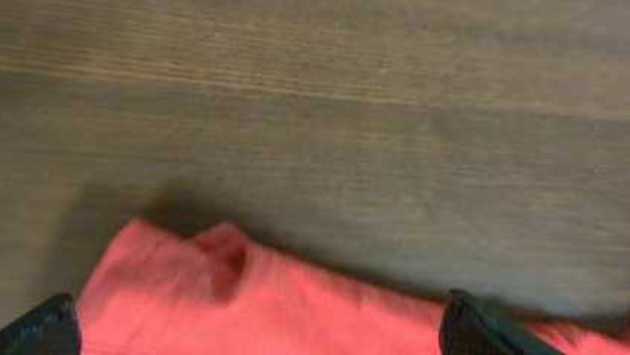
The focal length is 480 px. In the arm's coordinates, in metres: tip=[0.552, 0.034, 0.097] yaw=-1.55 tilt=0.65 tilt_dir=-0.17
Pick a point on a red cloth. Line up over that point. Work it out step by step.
Red cloth: at (227, 330)
Spot straight below the gripper: (226, 276)
Gap right in the picture ≈ 0.001 m
Gap up in the picture ≈ -0.021 m
Picture right, in the arm's axes = (cos(yaw), sin(yaw)) = (cos(-1.55), sin(-1.55)) = (0.021, -1.000)
Picture up, in the arm's axes = (-sin(yaw), cos(yaw)) = (1.000, 0.021)
Move = gap right × picture right + gap up × picture up = 0.001 × (0.021, -1.000) + (-0.021) × (1.000, 0.021) = (-0.021, -0.001) m
Target = tip + move = (0.552, 0.034) + (-0.021, -0.001) = (0.531, 0.033) m
Distance to move = √((-0.021)² + (-0.001)²) = 0.021 m
Lined up to begin with (within 0.02 m)? 0.021 ≥ 0.02, so no
